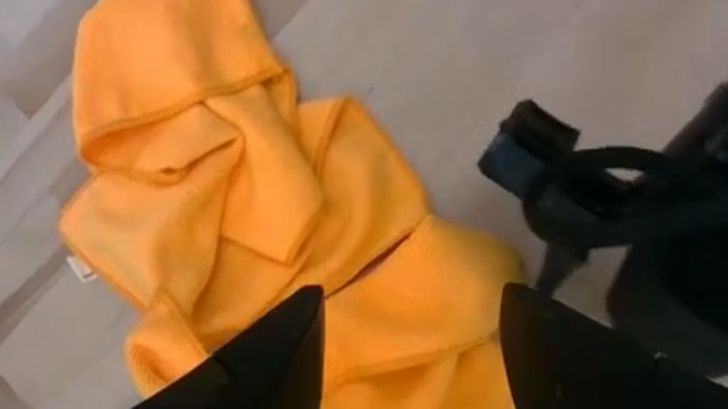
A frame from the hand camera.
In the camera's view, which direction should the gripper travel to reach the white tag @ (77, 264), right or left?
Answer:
Left.
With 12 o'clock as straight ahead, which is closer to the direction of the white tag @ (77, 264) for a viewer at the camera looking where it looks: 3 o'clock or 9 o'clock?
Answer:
9 o'clock.
